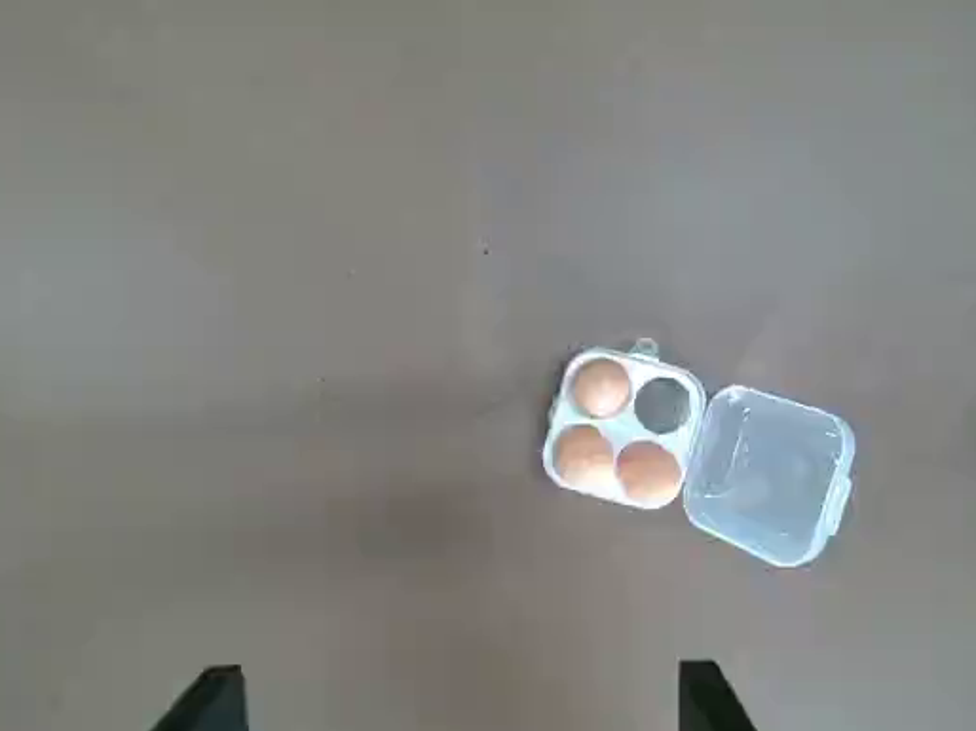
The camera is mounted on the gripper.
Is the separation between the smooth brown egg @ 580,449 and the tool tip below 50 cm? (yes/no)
yes
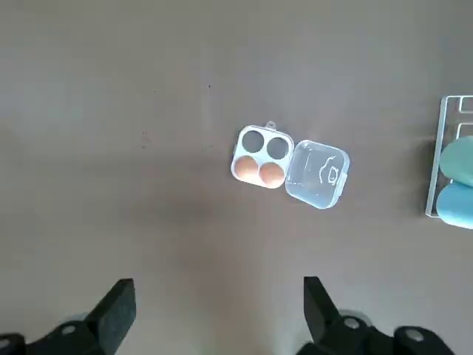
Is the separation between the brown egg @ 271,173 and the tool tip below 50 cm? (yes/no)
yes
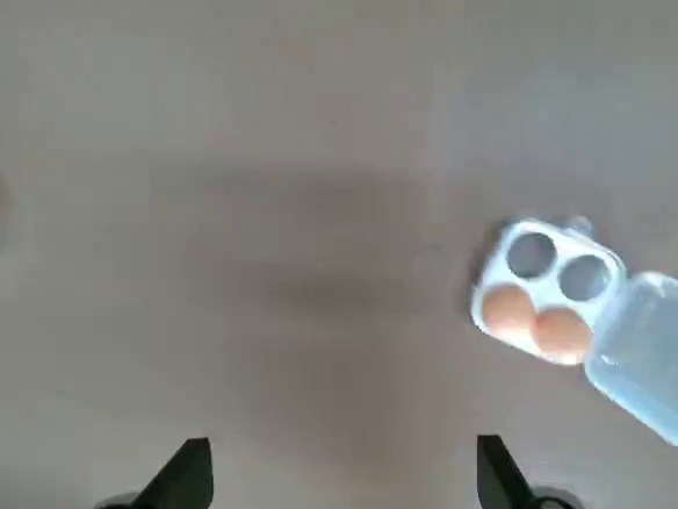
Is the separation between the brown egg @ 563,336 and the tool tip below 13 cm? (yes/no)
no
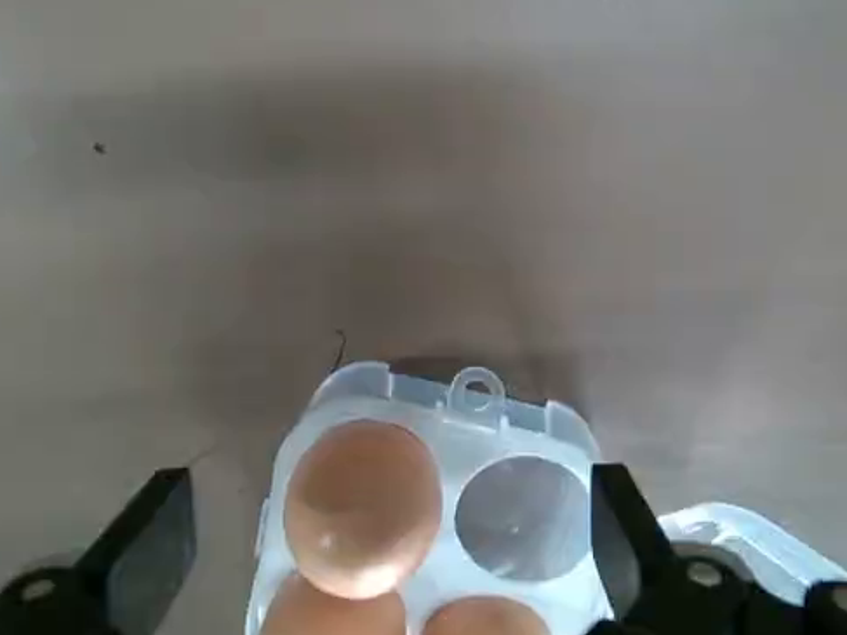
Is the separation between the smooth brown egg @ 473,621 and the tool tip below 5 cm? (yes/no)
no
